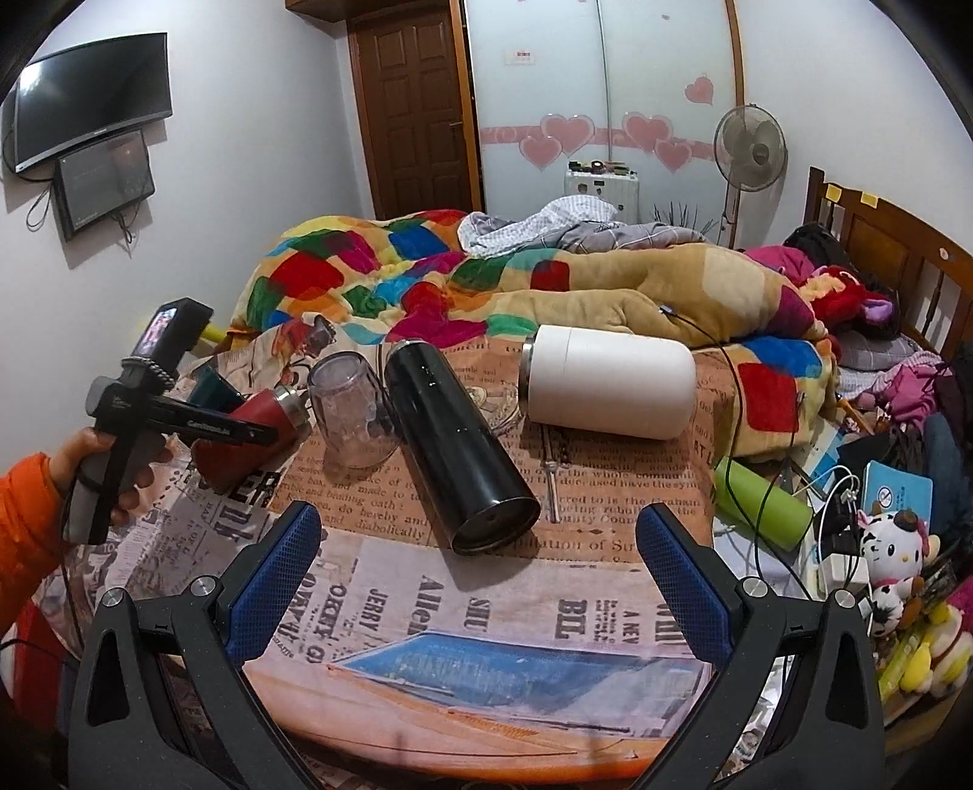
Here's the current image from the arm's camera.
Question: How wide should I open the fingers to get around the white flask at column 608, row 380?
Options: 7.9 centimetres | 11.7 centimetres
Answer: 7.9 centimetres

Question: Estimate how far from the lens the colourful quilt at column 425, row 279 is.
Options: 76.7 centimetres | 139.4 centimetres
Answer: 76.7 centimetres

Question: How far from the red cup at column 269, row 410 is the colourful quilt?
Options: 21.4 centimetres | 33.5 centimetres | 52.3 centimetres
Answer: 52.3 centimetres

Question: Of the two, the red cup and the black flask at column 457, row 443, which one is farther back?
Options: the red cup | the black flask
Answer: the red cup

